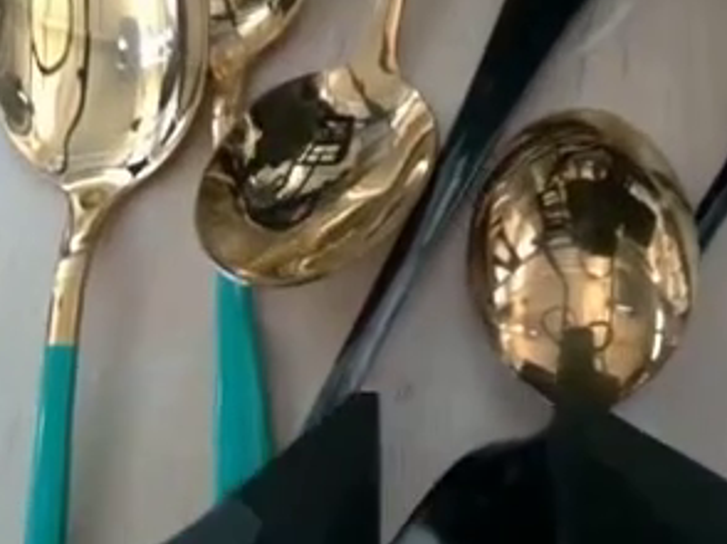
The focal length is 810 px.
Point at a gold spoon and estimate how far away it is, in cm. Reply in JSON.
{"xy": [582, 268], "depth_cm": 11.0}
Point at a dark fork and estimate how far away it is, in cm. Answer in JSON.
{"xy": [530, 25], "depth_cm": 14.2}
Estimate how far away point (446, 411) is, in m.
0.125
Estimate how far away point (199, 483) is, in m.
0.123
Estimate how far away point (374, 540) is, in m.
0.096
